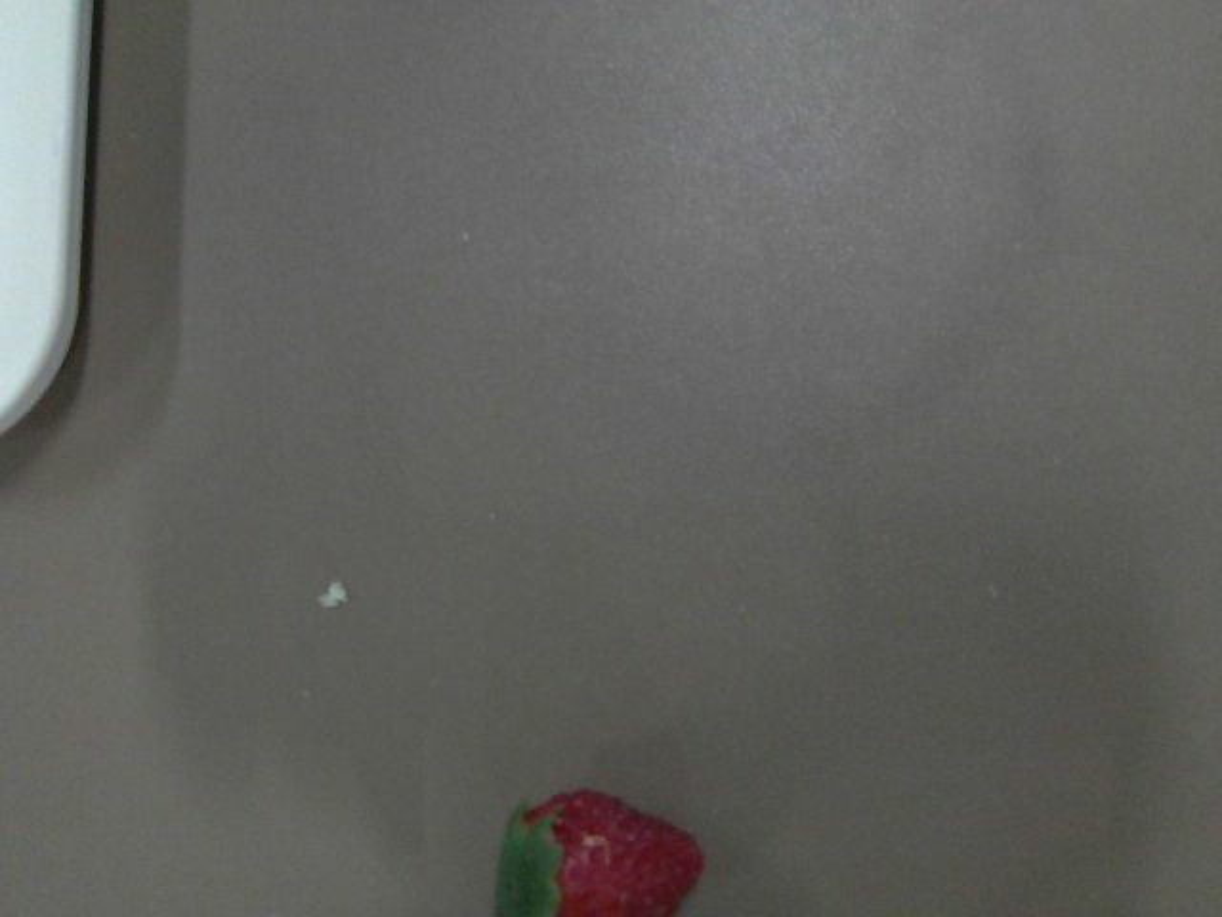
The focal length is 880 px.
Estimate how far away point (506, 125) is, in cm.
19.2
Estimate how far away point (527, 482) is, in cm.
18.4
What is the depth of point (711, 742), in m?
0.176
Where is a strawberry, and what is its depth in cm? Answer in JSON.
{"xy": [583, 854], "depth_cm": 15.0}
